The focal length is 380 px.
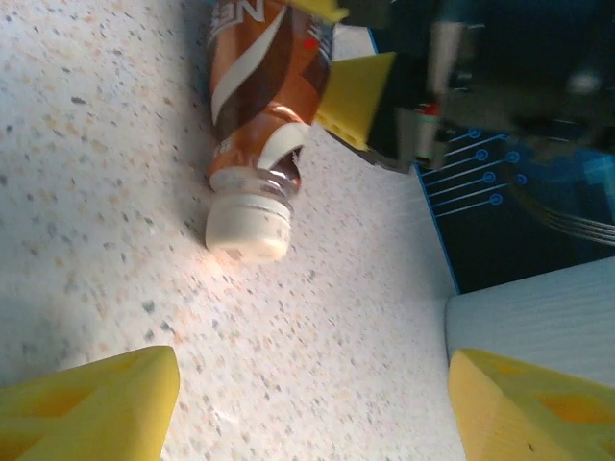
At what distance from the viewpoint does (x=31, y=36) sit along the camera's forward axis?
0.111 meters

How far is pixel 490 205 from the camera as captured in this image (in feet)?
1.943

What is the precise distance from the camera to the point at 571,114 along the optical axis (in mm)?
129

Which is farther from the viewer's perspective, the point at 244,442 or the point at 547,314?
the point at 547,314

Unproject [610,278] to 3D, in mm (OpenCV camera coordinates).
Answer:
(310, 49, 379)

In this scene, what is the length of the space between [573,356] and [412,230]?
0.646 ft

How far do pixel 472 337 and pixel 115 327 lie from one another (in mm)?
403

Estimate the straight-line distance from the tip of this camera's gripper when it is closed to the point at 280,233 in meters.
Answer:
0.063

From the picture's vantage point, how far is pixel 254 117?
144 mm

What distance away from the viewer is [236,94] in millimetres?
146

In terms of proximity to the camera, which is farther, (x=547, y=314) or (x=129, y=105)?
(x=547, y=314)

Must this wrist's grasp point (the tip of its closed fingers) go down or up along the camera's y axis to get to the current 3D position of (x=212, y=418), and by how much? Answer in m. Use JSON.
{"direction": "down", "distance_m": 0.031}

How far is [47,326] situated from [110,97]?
79 mm

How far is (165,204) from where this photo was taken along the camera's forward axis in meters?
0.137

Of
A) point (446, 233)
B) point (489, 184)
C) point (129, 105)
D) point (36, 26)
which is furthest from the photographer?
point (446, 233)

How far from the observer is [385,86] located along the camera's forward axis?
0.202m

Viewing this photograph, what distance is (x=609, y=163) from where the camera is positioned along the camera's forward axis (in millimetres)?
515

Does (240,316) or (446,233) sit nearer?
(240,316)

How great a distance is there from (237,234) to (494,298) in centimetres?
40.3

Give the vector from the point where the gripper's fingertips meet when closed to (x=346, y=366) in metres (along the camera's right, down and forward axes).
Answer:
(0.022, 0.046, 0.126)

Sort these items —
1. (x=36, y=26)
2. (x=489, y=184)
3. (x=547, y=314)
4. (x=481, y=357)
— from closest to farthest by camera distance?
1. (x=481, y=357)
2. (x=36, y=26)
3. (x=547, y=314)
4. (x=489, y=184)

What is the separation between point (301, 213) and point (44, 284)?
144 millimetres

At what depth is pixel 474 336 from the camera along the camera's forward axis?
1.369 ft

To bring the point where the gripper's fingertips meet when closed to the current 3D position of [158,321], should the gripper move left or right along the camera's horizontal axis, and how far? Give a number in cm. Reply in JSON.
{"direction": "left", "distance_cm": 5.0}

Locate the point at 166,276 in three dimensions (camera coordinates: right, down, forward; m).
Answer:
(-0.049, 0.016, 0.129)

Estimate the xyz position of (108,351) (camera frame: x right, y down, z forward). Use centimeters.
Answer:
(-5.7, 3.4, 10.5)

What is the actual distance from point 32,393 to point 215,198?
9.1 centimetres
